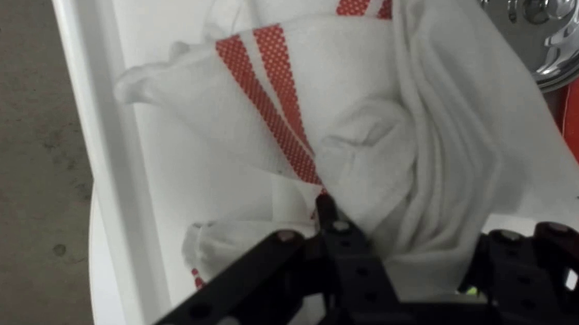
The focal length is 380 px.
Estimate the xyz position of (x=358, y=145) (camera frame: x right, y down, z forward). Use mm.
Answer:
(25, -6, 138)

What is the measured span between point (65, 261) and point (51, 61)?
552 mm

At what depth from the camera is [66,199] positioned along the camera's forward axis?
104.8cm

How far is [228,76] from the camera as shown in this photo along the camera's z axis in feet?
0.486

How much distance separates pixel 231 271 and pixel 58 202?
113.5 cm

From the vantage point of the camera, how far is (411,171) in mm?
132

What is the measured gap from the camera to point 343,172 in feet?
0.455

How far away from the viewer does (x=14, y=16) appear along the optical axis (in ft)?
3.094

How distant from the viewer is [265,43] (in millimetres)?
144

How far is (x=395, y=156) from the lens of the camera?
0.133m

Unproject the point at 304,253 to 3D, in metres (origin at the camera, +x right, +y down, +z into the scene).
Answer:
(0.005, 0.028, 0.117)

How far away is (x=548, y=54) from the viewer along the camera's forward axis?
0.230 meters

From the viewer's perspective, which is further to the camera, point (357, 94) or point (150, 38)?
point (150, 38)

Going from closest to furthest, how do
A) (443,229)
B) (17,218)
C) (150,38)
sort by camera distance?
(443,229) → (150,38) → (17,218)

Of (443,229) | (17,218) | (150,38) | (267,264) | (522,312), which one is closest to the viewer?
(522,312)

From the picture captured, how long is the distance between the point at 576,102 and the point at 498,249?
8.04 inches

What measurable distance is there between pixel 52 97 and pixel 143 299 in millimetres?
927

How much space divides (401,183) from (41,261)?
123.2cm

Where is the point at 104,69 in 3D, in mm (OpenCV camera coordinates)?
(-106, -53, 219)

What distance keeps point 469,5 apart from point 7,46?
114.8 cm

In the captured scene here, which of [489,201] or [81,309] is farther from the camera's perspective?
[81,309]

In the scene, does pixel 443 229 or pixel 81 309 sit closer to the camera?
pixel 443 229

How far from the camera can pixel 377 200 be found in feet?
0.427
